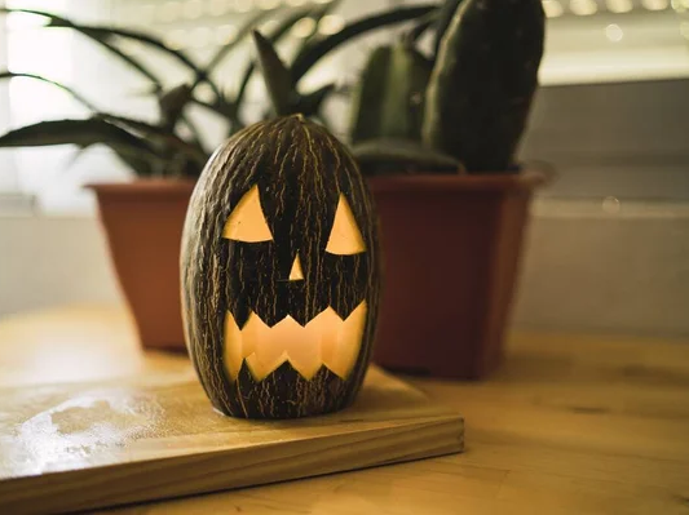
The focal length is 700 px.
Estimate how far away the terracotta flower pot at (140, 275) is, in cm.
72.2
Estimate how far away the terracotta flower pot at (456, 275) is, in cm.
63.1
